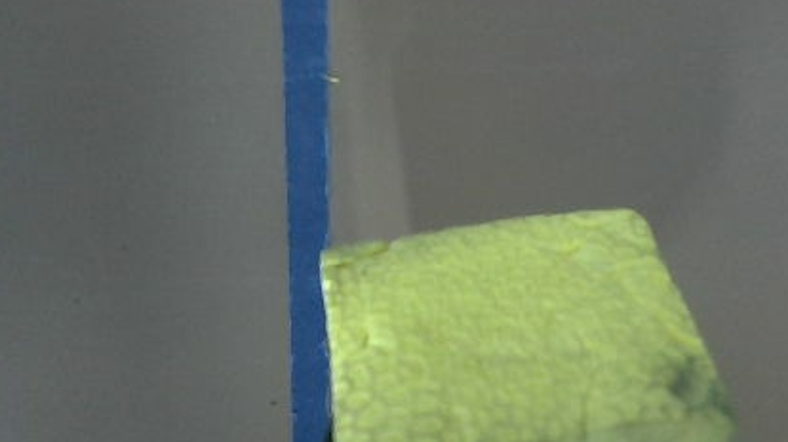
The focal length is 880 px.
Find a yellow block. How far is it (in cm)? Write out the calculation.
Location: (533, 416)
Edges: (334, 411), (719, 384)
Apparent size = sqrt((719 - 334)^2 + (411 - 384)^2) = 386 px
True size: about 5.3 cm
Distance = focal length * true size / apparent size = 880 * 5.3 / 386 = 12.1 cm
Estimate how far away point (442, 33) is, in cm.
20.5
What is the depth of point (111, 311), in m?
0.219
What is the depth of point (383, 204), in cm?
22.0
